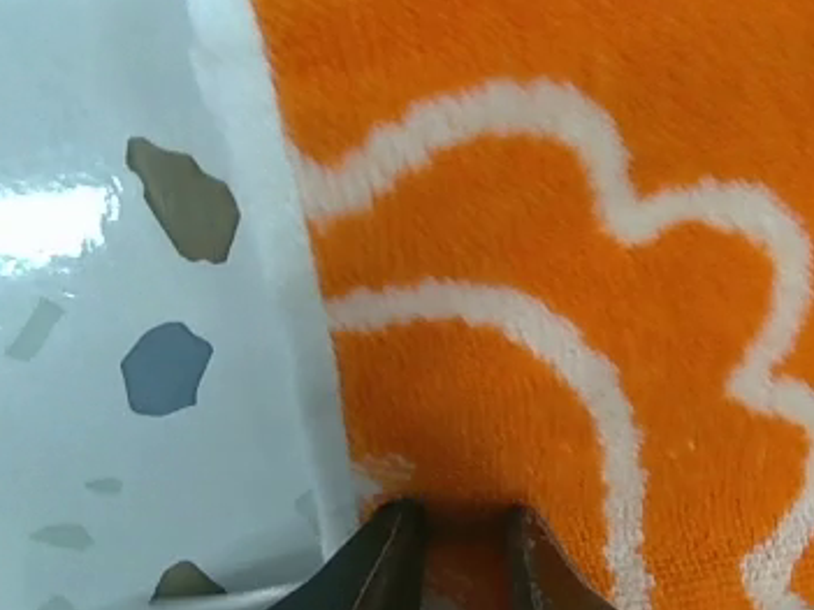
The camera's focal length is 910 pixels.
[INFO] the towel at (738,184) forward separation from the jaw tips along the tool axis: 3 centimeters
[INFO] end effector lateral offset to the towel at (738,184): 4 centimeters to the right
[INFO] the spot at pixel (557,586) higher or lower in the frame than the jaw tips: lower
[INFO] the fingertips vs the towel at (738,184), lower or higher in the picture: lower
